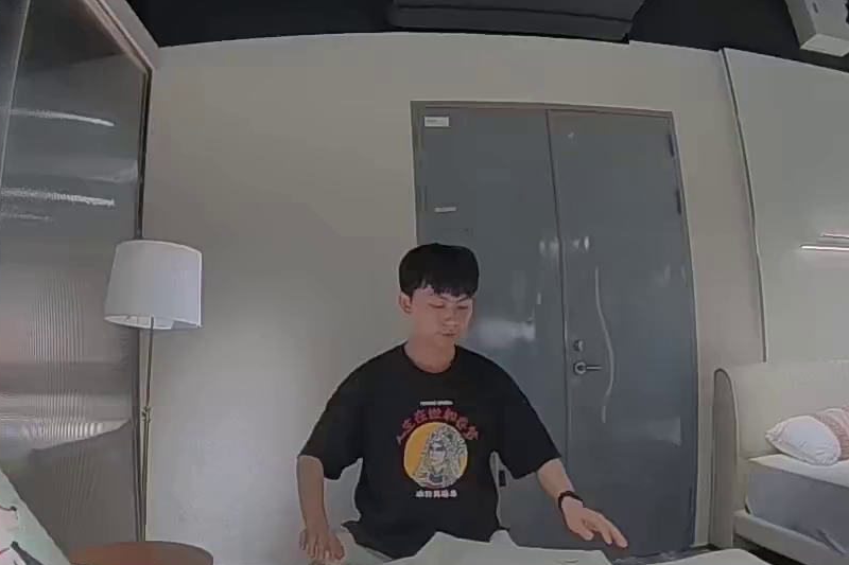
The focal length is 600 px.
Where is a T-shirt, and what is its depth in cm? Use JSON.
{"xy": [421, 431], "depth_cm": 146.5}
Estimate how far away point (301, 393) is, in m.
2.822
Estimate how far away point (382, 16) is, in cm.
294.7
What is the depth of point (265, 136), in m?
2.945
